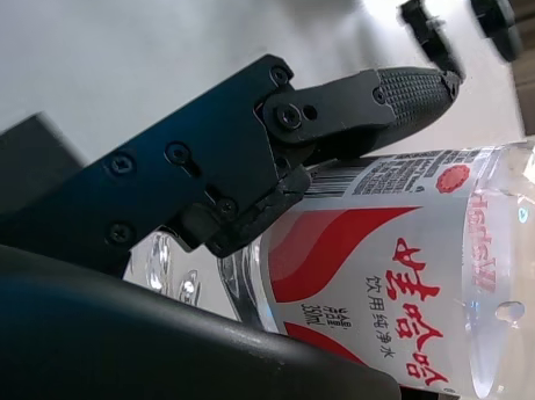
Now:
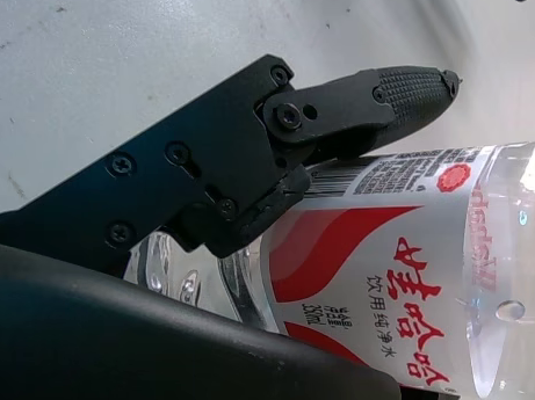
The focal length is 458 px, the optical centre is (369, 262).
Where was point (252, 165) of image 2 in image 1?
on the gripper
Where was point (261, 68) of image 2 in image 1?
on the gripper
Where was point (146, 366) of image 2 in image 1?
on the gripper
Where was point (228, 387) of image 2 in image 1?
on the gripper
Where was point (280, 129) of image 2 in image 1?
on the gripper
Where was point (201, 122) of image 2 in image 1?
on the gripper
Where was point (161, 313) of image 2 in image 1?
on the gripper
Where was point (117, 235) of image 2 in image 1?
on the gripper
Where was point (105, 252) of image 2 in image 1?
on the gripper
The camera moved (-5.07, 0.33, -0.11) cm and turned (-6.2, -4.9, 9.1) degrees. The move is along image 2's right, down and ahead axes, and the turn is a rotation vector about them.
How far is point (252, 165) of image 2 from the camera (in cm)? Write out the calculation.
In image 1: it moves with the camera, so can't triangulate
Estimated depth: about 8.3 cm
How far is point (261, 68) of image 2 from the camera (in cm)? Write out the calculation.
In image 1: it moves with the camera, so can't triangulate
Estimated depth: about 8.7 cm
